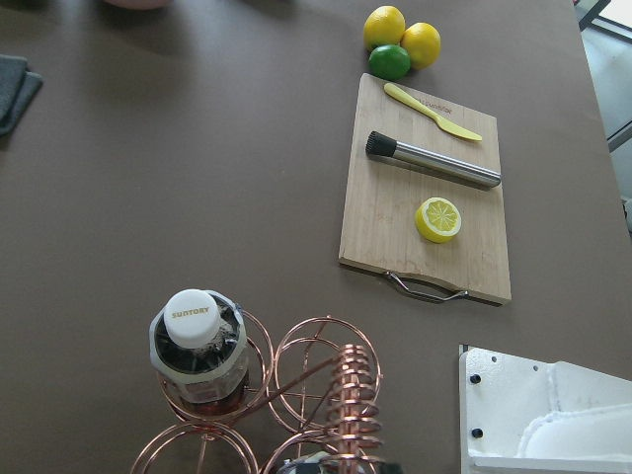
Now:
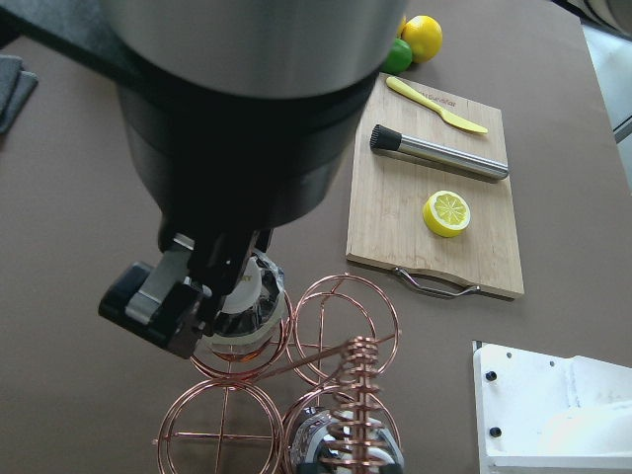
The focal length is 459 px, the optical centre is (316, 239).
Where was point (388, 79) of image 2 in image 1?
[386, 85]
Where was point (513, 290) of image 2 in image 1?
[500, 296]
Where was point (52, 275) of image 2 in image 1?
[54, 272]
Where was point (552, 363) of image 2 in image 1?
[536, 368]
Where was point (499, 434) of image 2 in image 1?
[480, 435]
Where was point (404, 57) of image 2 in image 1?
[402, 64]
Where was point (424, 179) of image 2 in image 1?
[417, 185]
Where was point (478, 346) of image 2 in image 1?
[464, 349]
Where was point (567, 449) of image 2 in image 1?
[545, 452]
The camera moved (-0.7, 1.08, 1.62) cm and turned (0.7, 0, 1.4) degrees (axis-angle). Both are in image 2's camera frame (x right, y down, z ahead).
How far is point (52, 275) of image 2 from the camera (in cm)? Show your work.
In image 1: (54, 272)
Lens distortion: small
Without the rotation = (54, 272) rotated by (-0.7, 0, -1.4) degrees = (55, 284)
Disparity in y = 284 - 275 = 9 px, too small to triangulate
Estimated depth ≈ 45.4 cm
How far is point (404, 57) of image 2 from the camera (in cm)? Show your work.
In image 1: (402, 64)
Lens distortion: small
Without the rotation = (402, 64) rotated by (-0.7, 0, -1.4) degrees = (397, 68)
Disparity in y = 68 - 57 = 11 px
Pixels from centre = 68 - 239 = -171 px
Depth = (focal length * move down - pixels from centre * move ahead) / disparity = (459 * 1.08 - (-171) * 1.62) / 11 = (495.72 - (-277.02)) / 11 = 772.74 / 11 = 70.2 cm
